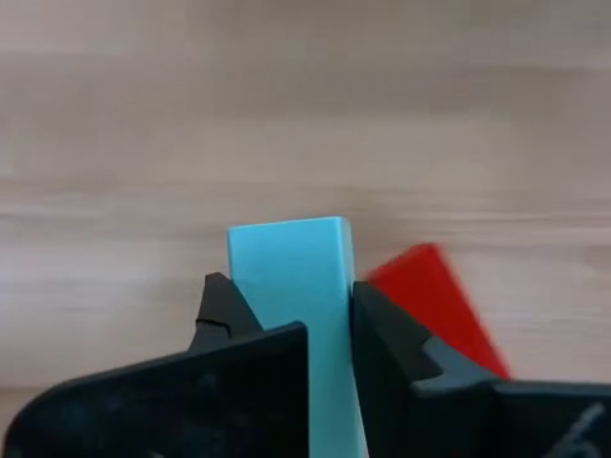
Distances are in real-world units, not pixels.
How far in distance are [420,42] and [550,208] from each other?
7.7cm

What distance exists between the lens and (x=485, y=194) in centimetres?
15.0

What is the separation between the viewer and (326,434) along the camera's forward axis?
10.1 cm

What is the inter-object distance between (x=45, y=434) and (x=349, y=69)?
0.144 m

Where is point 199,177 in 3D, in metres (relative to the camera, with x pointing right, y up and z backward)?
(-0.039, 0.019, -0.152)

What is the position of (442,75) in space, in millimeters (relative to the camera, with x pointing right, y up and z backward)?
(50, 56, -151)

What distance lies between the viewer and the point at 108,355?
0.501 ft

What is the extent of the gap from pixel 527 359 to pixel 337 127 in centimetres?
11.0

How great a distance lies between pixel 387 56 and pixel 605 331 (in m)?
0.129

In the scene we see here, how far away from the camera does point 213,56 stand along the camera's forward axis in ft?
0.500

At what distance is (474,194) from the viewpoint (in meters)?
0.151

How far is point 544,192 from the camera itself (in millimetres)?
150

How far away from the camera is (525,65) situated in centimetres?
15.0

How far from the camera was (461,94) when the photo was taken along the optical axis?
151 millimetres
